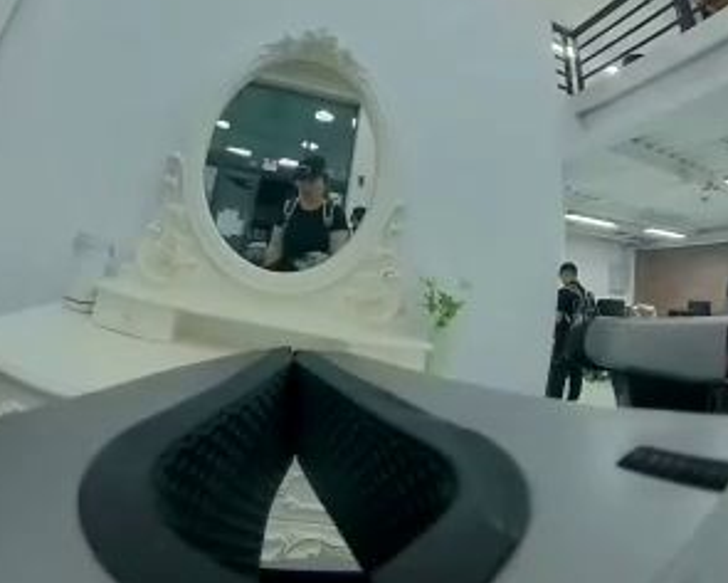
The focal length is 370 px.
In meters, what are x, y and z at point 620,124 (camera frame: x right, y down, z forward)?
(2.344, -1.278, 2.843)

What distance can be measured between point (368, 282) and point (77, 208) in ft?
2.56

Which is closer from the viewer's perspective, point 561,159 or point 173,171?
point 173,171

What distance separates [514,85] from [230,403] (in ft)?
4.53

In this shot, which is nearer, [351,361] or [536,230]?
[351,361]

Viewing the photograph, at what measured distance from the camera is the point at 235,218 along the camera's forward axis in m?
0.90

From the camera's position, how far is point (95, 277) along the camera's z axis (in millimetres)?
734

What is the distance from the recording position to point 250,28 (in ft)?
2.77

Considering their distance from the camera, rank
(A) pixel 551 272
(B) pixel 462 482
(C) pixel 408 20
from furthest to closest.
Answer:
1. (A) pixel 551 272
2. (C) pixel 408 20
3. (B) pixel 462 482

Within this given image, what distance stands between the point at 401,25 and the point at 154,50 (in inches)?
30.71

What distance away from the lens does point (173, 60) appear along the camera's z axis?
0.80 m

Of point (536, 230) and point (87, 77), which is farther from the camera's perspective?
point (536, 230)

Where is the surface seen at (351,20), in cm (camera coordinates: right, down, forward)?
(-1.2, -80.7, 92.9)

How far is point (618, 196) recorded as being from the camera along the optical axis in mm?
5014

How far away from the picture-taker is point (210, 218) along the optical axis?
82.4 cm

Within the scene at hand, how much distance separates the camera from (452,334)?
1.03m

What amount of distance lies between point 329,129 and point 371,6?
1.527 feet

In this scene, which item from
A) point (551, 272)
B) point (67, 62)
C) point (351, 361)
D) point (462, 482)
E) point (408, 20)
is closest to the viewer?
point (462, 482)

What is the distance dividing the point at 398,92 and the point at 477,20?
47.9cm

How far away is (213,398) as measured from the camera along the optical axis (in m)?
0.08

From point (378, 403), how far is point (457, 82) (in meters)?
1.21

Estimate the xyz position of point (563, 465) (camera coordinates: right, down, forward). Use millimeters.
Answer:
(33, 31, 63)

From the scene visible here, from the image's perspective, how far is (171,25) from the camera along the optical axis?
0.78 m
